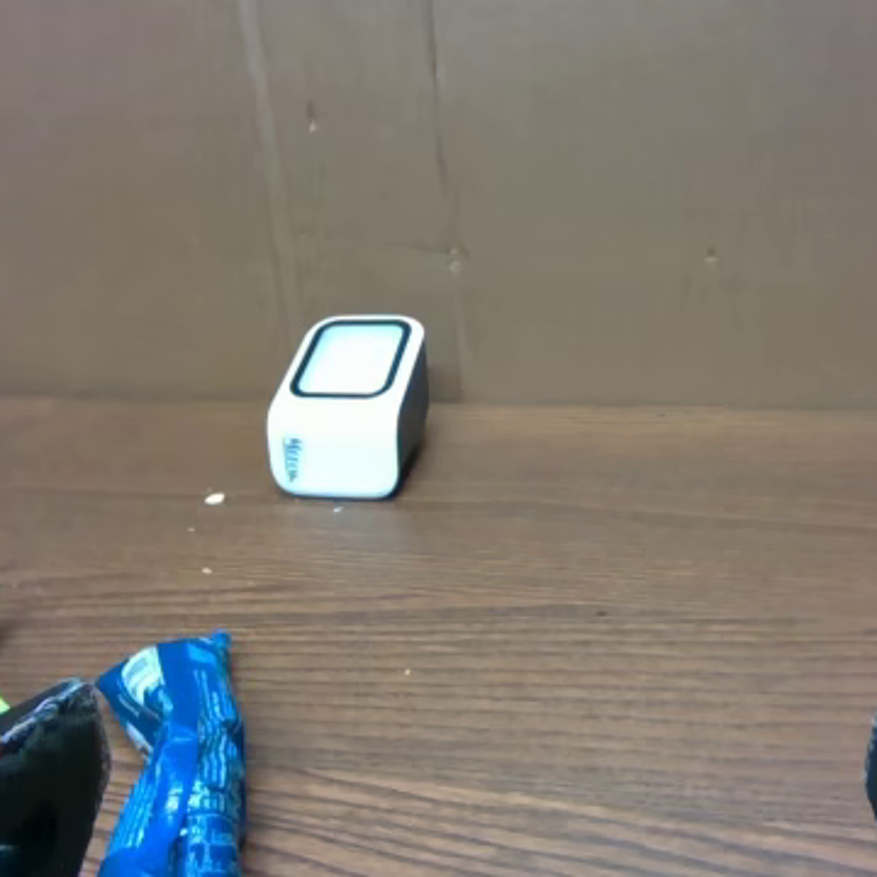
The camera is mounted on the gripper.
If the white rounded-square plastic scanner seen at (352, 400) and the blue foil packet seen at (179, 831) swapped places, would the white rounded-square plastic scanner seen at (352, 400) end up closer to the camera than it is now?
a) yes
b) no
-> a
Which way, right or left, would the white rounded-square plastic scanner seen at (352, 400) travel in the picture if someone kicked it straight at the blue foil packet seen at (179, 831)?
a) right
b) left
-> b
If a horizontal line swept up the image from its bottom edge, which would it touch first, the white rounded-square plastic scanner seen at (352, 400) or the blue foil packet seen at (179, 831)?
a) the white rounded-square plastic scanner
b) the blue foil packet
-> b
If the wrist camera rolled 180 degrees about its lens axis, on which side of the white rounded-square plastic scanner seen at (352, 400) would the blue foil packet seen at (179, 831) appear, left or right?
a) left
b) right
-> b
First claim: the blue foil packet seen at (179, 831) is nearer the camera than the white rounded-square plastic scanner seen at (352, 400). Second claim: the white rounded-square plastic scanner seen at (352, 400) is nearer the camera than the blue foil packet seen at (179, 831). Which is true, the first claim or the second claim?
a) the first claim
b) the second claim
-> a
